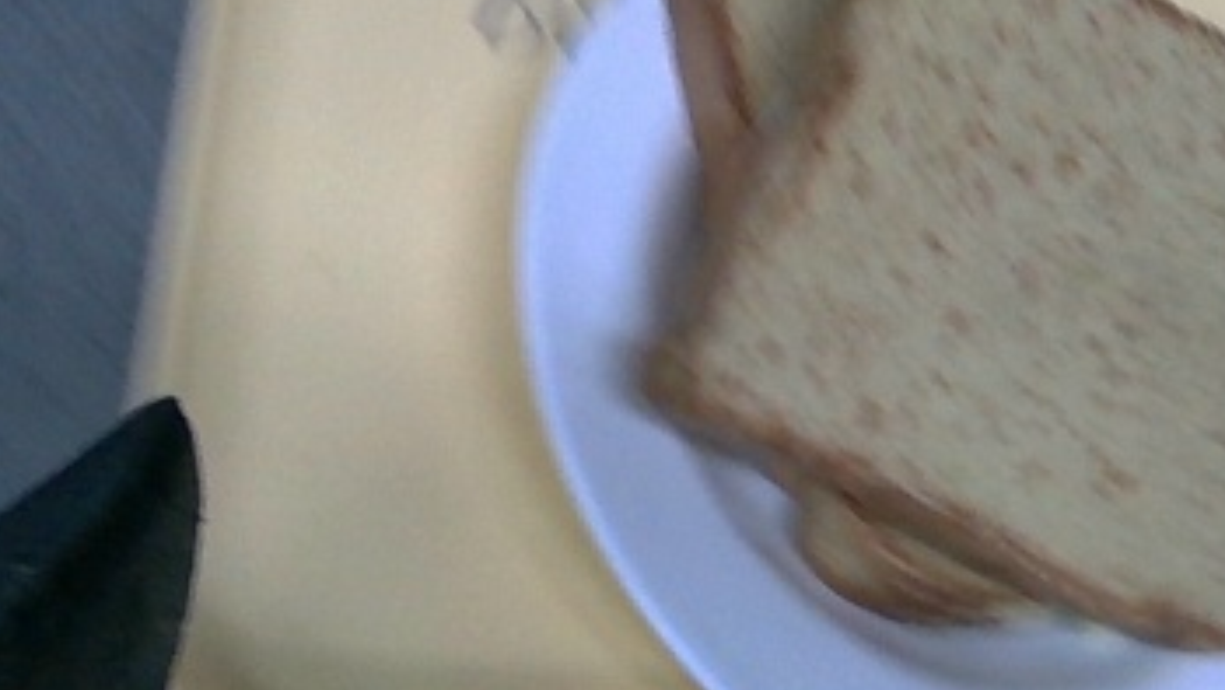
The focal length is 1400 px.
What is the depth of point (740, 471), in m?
0.257
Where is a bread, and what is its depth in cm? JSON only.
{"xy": [1048, 292], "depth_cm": 24.2}
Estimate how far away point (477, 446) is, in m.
0.261
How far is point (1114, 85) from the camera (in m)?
0.251
